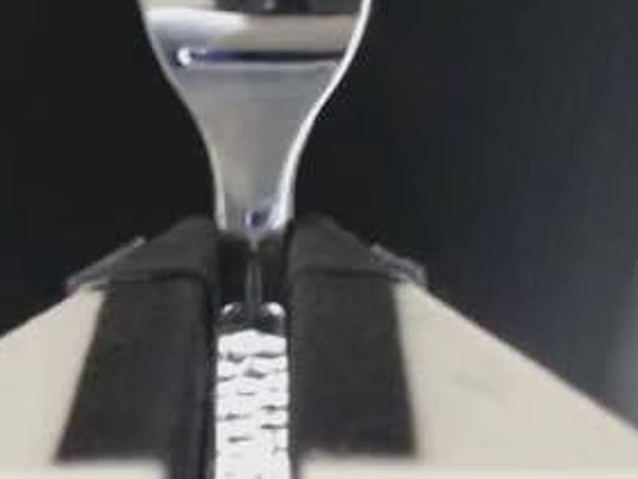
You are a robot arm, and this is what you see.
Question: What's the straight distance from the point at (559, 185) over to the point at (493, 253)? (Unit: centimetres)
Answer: 1.3 centimetres.

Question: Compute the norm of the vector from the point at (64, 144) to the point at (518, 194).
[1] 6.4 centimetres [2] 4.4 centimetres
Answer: 1

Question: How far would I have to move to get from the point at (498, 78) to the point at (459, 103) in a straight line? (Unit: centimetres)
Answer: 0.6 centimetres.

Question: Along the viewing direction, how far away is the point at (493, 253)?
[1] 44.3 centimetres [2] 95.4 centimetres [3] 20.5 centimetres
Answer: 3

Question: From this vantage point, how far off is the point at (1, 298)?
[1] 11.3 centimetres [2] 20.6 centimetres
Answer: 2

